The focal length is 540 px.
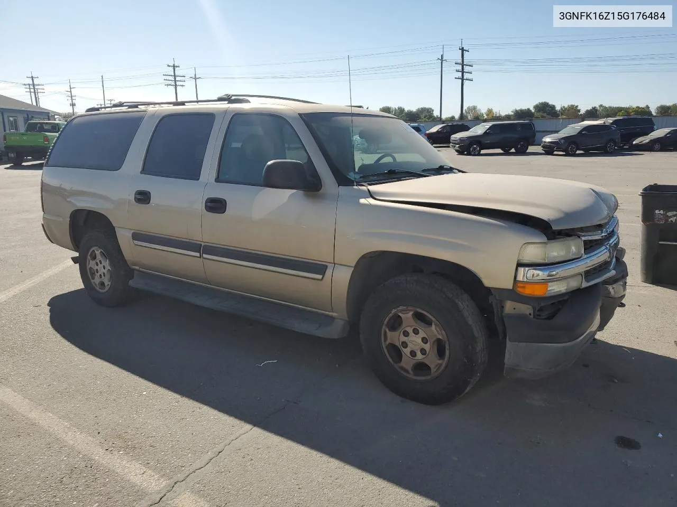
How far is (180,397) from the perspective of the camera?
3621mm

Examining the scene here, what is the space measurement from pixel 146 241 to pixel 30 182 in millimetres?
16765

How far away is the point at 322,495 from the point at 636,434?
1.85 m

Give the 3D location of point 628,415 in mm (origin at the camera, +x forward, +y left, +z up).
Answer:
(3301, -1773, -994)

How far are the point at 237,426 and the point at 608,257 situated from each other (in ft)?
8.37

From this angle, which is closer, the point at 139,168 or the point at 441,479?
the point at 441,479

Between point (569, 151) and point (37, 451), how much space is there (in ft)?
96.2

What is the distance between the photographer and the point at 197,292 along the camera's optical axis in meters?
4.63

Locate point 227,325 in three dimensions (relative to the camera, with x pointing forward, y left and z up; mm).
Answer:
(4906, 1007, -656)

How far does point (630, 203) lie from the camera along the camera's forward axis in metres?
11.2

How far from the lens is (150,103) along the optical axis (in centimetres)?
539

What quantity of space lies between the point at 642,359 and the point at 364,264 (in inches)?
88.7

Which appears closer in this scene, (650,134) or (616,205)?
(616,205)

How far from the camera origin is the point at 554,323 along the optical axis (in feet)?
9.84

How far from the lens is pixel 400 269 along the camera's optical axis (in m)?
3.70

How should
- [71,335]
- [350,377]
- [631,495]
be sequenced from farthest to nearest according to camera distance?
[71,335] > [350,377] > [631,495]

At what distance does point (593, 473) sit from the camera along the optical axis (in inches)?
109

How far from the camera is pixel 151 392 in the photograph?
12.1 ft

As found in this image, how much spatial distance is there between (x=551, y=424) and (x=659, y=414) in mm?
693

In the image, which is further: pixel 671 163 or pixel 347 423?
pixel 671 163

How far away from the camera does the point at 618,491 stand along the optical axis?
2633mm

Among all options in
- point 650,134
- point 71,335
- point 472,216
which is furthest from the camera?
point 650,134

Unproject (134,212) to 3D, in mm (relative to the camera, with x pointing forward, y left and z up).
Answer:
(4848, 1830, 373)
